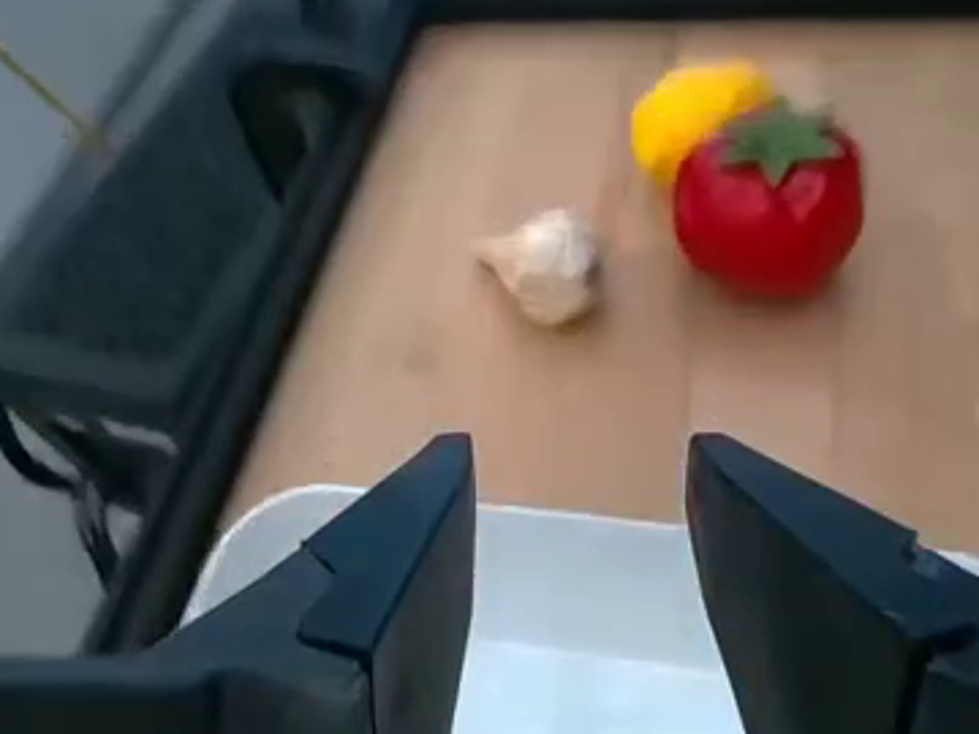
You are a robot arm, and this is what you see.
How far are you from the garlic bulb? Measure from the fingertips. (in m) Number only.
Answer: 0.225
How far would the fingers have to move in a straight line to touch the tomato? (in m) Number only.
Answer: 0.212
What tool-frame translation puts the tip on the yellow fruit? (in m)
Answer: right: 0.059, then up: 0.022, then forward: 0.241
